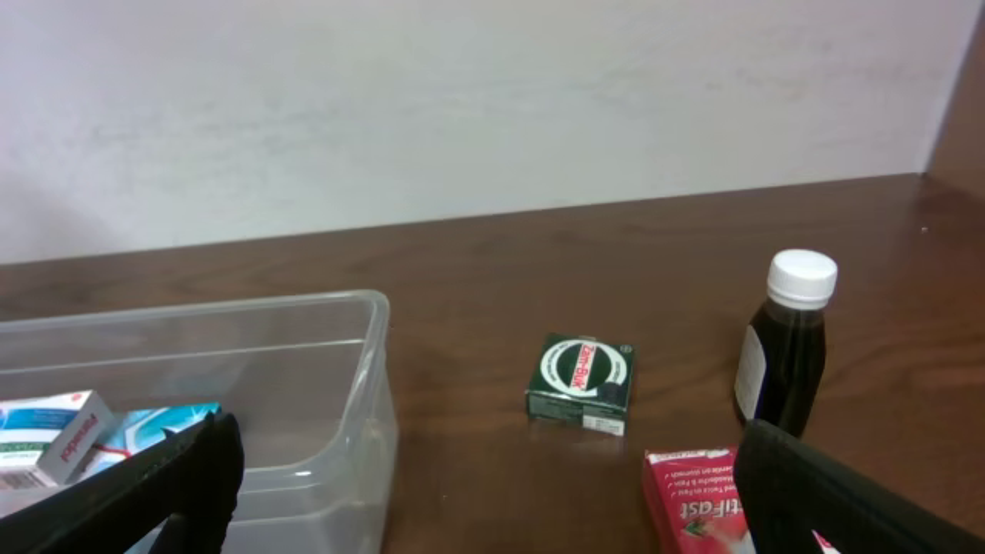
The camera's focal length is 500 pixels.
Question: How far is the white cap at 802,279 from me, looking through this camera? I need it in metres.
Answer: 0.247m

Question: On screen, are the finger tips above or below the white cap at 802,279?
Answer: Below

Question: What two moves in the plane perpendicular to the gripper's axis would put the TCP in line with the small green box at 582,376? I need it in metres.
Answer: Right 0.059m, down 0.121m

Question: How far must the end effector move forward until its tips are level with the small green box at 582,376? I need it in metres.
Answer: 0.193m

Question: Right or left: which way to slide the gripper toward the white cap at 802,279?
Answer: Right

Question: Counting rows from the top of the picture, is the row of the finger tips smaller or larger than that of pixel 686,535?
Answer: Smaller

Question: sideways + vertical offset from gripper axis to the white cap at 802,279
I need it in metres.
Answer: Right 0.156m, down 0.034m

